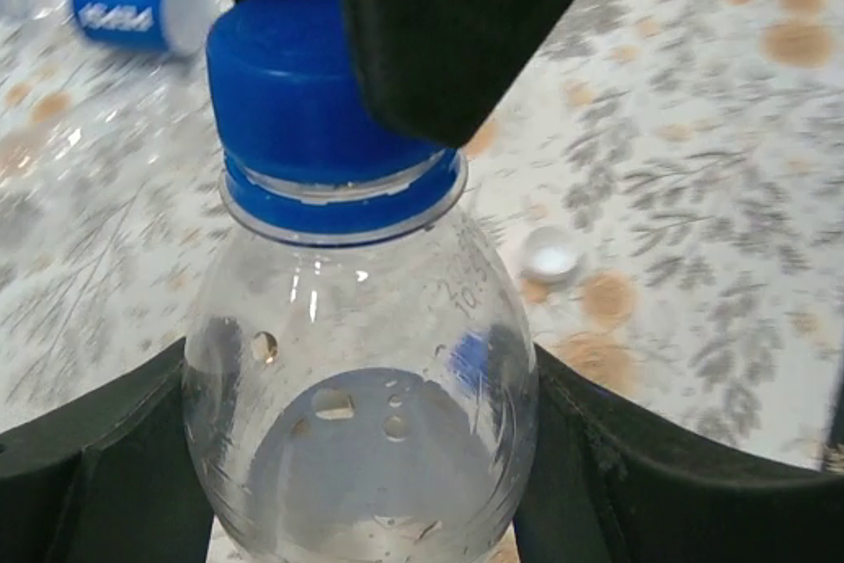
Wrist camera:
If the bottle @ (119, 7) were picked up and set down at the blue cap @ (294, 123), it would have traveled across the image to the right.
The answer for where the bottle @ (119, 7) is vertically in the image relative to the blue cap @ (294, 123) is up.
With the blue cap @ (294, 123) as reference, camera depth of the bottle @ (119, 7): farther.
